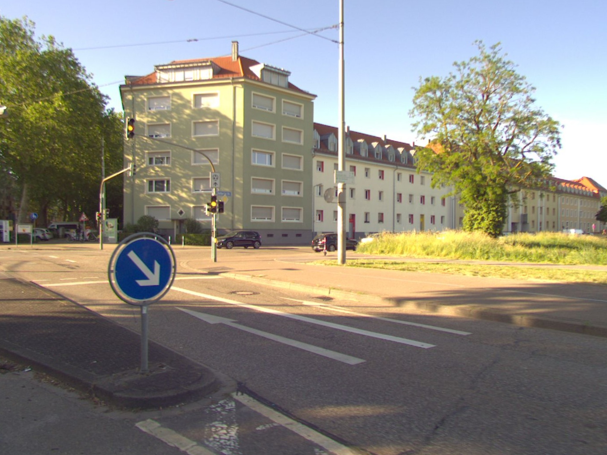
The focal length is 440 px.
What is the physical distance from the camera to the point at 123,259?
54.3 feet

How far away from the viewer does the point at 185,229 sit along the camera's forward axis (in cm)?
4307

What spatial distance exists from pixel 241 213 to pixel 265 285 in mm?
35397

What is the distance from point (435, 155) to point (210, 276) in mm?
27701

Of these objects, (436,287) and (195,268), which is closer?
(436,287)

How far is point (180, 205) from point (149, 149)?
6974 mm

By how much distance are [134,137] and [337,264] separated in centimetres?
4037

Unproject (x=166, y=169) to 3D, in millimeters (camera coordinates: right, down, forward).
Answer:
(-14723, -6058, 47511)

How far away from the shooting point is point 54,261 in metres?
14.5

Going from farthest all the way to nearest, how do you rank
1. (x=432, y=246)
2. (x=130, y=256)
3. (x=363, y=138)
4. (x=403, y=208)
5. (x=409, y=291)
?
(x=403, y=208) → (x=363, y=138) → (x=432, y=246) → (x=130, y=256) → (x=409, y=291)

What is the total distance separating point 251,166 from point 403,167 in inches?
1046

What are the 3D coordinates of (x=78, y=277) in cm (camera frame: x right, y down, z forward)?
(-549, 118, 1082)

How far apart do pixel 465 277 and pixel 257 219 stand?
36.7 metres

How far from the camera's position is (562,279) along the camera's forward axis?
10.6 m

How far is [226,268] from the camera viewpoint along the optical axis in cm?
1496

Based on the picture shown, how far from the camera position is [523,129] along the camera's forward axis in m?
33.6

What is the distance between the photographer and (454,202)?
7216 cm

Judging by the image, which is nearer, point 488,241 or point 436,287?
point 436,287

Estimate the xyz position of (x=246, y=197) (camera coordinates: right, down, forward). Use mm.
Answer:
(-5880, -2992, 45817)

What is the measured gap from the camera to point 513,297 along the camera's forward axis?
28.1ft

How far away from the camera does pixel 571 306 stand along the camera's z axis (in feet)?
25.4

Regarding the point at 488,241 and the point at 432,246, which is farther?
the point at 488,241

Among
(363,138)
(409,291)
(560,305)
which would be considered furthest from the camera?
(363,138)
